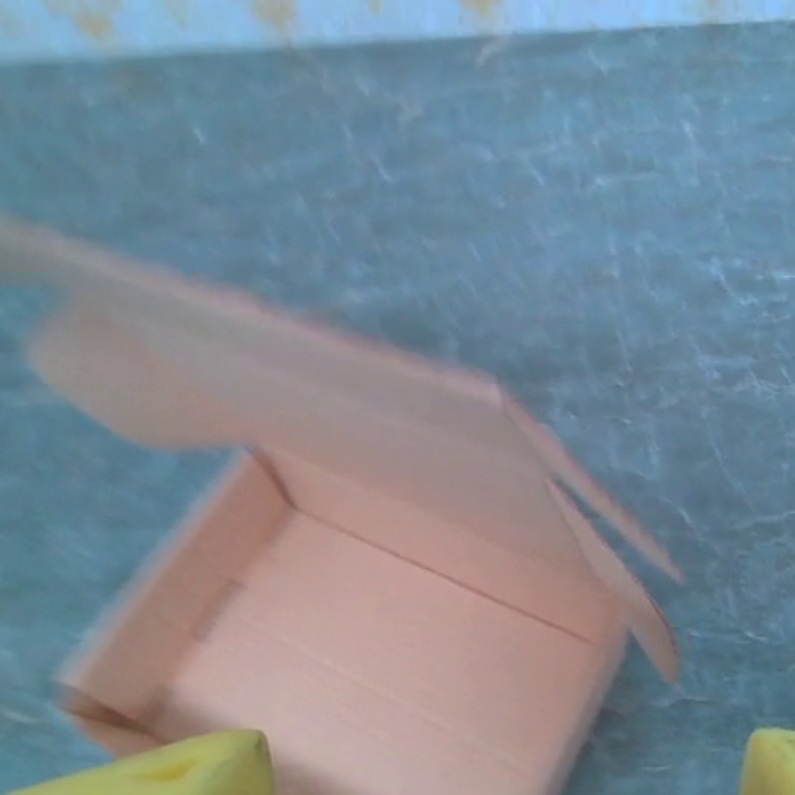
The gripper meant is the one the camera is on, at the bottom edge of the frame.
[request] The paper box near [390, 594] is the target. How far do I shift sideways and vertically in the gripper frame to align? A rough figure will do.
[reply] Shift 0.04 metres left and 0.10 metres down.
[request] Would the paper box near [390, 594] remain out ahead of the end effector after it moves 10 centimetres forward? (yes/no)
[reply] yes
